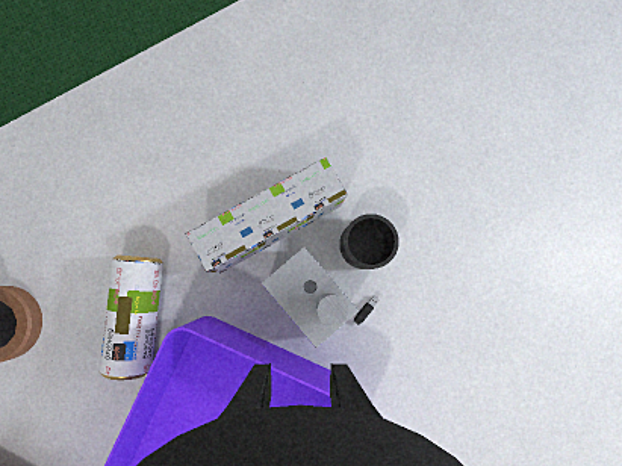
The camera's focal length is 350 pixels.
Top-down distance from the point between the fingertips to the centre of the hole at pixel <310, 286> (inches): 1.3
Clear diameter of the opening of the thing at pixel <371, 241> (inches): 2.1
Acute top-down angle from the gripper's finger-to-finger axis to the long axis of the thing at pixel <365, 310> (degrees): 51
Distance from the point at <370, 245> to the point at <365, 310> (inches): 3.2
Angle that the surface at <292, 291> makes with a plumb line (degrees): 90
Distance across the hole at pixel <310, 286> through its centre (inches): 0.5
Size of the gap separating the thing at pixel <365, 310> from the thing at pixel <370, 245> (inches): 1.3
